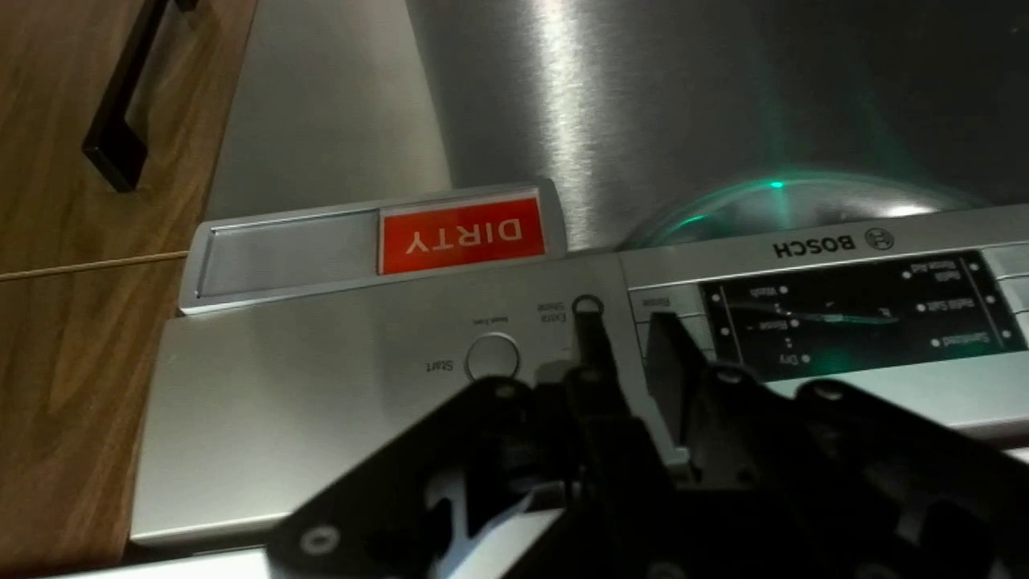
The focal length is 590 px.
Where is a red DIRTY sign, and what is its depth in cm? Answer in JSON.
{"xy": [462, 236], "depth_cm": 27.7}
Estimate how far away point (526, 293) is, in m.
0.250
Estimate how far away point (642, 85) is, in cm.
33.6
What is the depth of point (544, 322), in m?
0.243
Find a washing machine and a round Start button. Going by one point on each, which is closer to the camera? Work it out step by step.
Washing machine: pixel (515, 96), depth: about 33.7 cm
Round Start button: pixel (492, 355), depth: about 23.8 cm
Comparison: 23.8 < 33.7
Answer: round Start button
